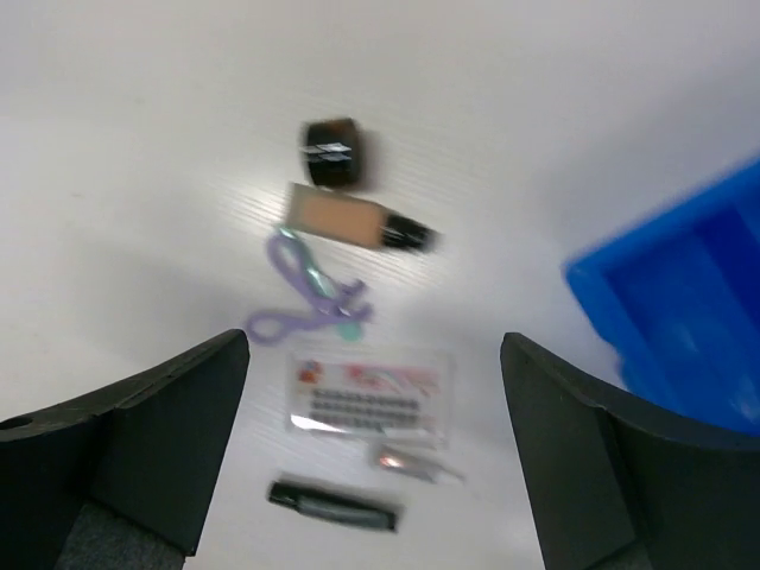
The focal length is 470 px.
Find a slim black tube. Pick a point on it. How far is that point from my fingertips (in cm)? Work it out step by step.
Where the fingertips would meet: pixel (372, 341), depth ≈ 14.9 cm
Slim black tube: pixel (333, 502), depth ≈ 33.8 cm
Forward = object depth - fingertip depth = 33.8 - 14.9 = 18.9 cm
Right of the fingertips ≈ -3.6 cm
Down from the fingertips ≈ 14.2 cm
Total distance = √(forward² + right² + down²) = √(18.9² + (-3.6)² + 14.2²) = 23.9 cm
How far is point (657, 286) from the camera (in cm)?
30.2
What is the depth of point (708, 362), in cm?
29.7
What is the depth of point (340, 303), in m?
0.343
